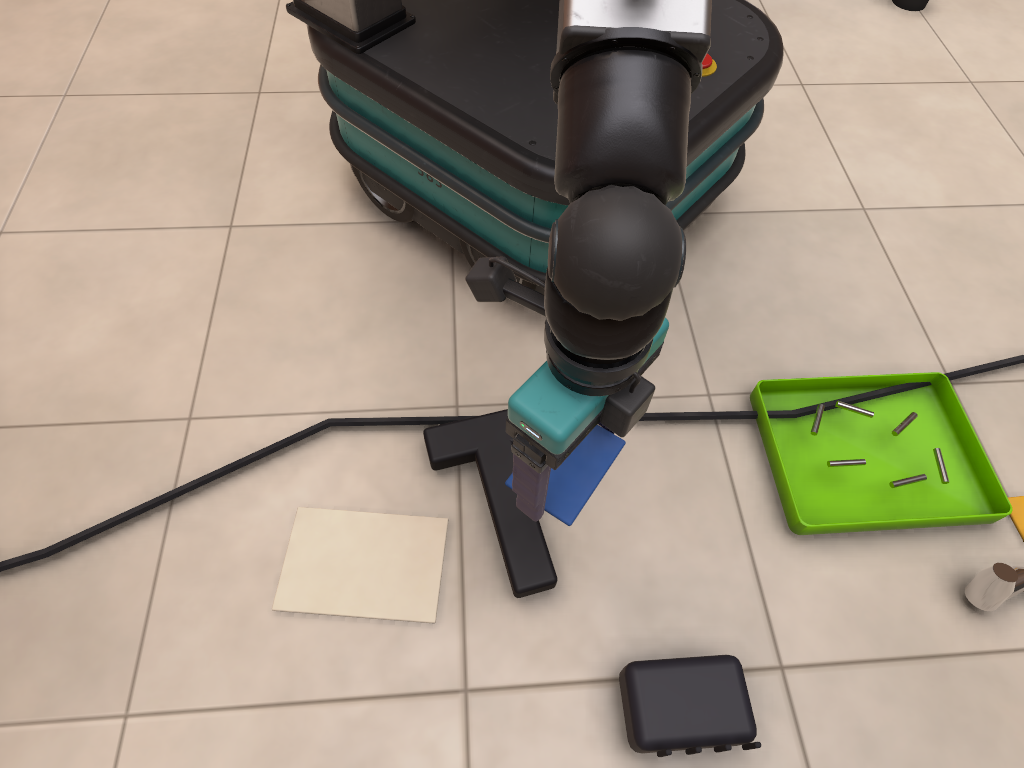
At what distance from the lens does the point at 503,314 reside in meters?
0.94

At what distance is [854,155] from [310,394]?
39.58 inches

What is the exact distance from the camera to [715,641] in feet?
2.35

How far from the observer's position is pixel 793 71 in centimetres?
128.5

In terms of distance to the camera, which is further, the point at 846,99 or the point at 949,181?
the point at 846,99

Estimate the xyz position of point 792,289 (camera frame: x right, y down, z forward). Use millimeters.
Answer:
(421, -142, 988)

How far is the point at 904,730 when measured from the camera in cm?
67.6

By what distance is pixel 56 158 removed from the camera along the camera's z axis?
1089mm

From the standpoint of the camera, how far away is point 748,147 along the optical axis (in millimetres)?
1159

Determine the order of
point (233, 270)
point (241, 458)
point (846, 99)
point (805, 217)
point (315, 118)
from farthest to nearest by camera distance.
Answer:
point (846, 99) > point (315, 118) > point (805, 217) > point (233, 270) > point (241, 458)

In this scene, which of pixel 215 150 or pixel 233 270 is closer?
pixel 233 270

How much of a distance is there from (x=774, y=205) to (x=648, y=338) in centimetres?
82.1

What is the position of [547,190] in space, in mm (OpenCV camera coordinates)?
(39, -213, 725)

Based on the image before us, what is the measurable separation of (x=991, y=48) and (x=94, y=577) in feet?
5.96

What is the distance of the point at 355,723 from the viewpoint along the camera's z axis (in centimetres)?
66.4

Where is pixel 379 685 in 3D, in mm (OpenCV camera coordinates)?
(-138, 313, 683)

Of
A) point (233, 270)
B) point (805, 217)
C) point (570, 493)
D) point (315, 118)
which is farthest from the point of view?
point (315, 118)

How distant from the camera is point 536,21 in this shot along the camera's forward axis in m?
0.86

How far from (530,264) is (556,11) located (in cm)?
34.4

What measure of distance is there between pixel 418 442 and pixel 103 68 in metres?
1.00

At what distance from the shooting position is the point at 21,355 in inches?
34.76

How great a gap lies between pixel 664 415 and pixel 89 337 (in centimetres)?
78.5

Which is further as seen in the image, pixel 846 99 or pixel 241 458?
pixel 846 99
